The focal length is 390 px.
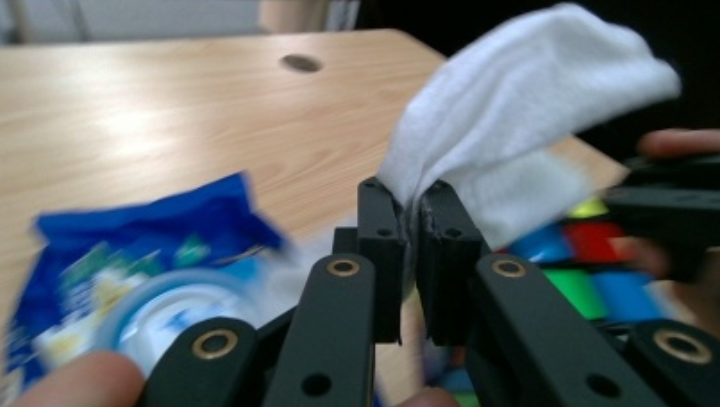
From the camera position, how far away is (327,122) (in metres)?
0.39

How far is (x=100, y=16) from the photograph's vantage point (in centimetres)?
130.2

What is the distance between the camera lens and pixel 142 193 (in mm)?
263

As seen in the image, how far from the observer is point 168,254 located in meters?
0.21

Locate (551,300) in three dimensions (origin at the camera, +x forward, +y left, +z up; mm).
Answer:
(61, -30, -15)

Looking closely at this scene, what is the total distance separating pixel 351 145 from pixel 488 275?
1.002ft

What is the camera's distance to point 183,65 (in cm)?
40.5

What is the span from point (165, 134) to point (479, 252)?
305 mm

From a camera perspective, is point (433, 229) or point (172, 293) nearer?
point (433, 229)

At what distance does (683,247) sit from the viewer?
0.15 meters

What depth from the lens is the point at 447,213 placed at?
3.47 inches

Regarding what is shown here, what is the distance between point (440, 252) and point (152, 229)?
0.19 meters

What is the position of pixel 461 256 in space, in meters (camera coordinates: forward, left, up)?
(0.078, -0.021, -0.011)

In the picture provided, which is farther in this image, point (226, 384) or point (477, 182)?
point (477, 182)

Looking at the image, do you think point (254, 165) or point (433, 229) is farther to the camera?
point (254, 165)

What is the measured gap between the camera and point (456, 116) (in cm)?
10.3

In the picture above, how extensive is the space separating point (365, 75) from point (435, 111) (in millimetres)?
409
